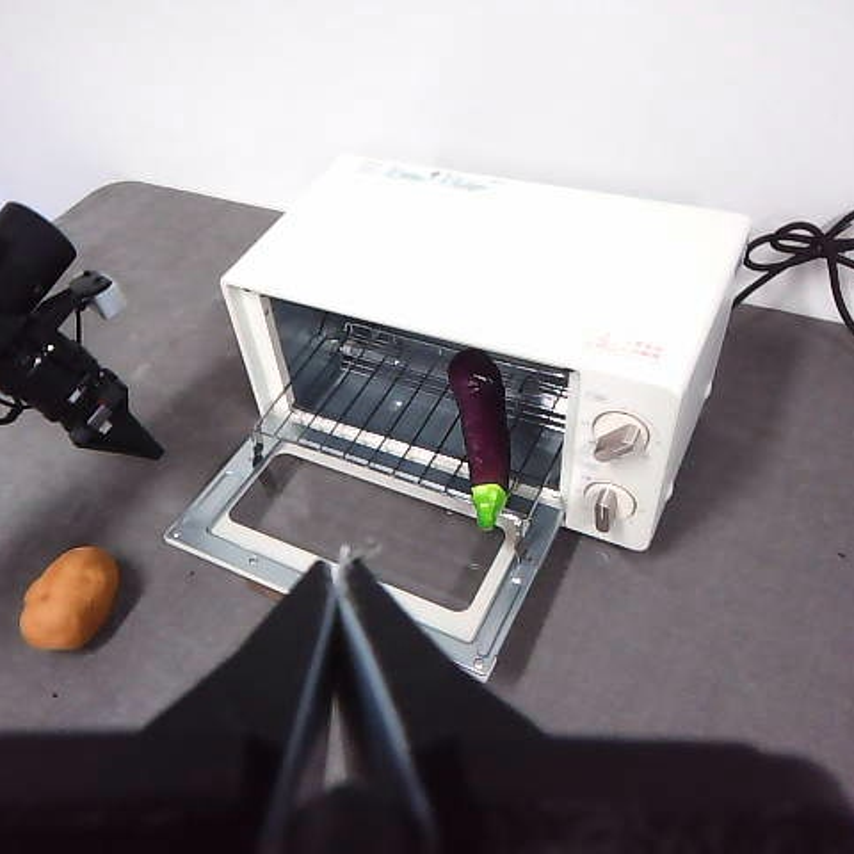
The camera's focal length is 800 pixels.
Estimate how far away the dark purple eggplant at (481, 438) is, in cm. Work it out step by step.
Real size ≈ 3.3 cm
Opposite edges: (464, 442), (508, 433)
Size in the image = sqrt((508 - 464)^2 + (442 - 433)^2) = 45 px
Depth = focal length * real size / size in the image = 800 * 3.3 / 45 = 58.7 cm
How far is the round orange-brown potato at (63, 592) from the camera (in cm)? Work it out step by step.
Real size ≈ 6.3 cm
Opposite edges: (43, 572), (98, 627)
Size in the image = sqrt((98 - 43)^2 + (627 - 572)^2) = 78 px
Depth = focal length * real size / size in the image = 800 * 6.3 / 78 = 64.6 cm
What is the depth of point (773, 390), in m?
0.759
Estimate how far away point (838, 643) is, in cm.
58.3
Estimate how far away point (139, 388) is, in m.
0.870
